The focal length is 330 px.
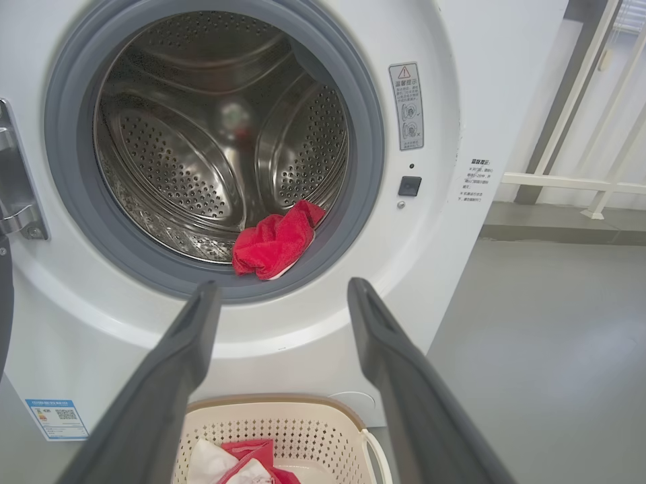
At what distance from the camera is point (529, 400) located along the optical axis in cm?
74.3

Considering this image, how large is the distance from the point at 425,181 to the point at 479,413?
547 millimetres

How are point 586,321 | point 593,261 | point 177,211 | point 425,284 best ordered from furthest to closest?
point 593,261 > point 586,321 > point 177,211 > point 425,284

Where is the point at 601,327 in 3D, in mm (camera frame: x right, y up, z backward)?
(815, -253, -1016)

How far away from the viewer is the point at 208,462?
1.568ft

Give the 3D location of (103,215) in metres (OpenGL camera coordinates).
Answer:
(-0.243, 0.030, -0.337)

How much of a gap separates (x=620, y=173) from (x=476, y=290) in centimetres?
105.9

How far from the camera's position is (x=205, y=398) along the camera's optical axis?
1.517 feet

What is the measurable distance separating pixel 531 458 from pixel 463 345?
288mm

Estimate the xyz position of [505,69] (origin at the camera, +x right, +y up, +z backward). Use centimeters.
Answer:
(16.8, 16.0, -32.5)

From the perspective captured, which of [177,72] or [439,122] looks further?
[177,72]

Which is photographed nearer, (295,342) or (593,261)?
(295,342)

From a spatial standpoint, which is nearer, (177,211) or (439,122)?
(439,122)

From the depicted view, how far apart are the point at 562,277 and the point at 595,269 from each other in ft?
0.645

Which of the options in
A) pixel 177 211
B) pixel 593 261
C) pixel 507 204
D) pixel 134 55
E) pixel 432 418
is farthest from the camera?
pixel 507 204

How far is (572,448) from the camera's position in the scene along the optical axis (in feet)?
2.140

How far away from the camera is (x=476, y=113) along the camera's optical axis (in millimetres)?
340

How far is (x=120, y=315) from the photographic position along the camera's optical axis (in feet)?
1.270

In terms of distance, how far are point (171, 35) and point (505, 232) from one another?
4.682 ft

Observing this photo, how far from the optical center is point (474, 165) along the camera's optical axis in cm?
36.7

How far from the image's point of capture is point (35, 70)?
255 millimetres

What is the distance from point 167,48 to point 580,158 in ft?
5.781

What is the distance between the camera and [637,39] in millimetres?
1331
